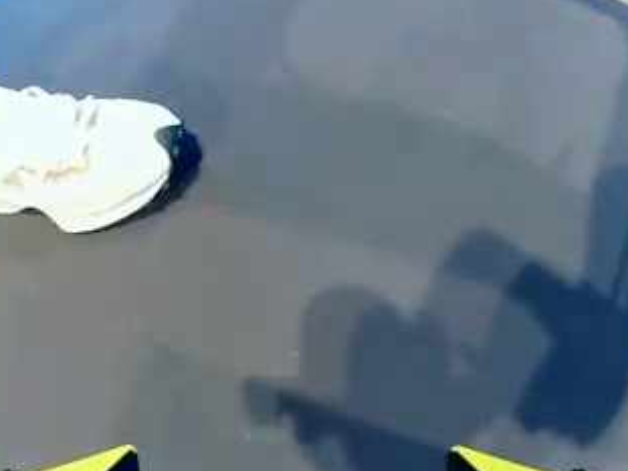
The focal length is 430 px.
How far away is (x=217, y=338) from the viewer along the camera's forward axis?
308mm

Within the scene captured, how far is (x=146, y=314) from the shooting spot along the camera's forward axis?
321 mm

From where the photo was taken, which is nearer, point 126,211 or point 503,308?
point 503,308

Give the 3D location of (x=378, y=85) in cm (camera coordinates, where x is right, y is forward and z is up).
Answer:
(5.4, 34.3, 12.7)

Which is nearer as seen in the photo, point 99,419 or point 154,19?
point 99,419

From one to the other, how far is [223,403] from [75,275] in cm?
17.8

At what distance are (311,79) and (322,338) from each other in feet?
0.706

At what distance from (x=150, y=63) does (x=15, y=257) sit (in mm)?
239

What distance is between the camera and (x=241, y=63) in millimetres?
368

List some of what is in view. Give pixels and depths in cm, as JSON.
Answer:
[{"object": "shoe", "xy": [47, 156], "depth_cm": 29.4}]

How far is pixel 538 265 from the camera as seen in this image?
28.9cm

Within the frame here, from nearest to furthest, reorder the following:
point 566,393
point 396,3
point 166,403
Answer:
point 566,393 → point 166,403 → point 396,3

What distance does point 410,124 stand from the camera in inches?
12.99

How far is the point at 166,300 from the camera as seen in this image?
32.1 cm

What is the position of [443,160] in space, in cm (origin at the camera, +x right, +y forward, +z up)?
(10.0, 31.9, 6.0)

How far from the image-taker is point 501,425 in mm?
264

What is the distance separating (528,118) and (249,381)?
309mm

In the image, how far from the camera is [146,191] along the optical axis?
31.6 centimetres
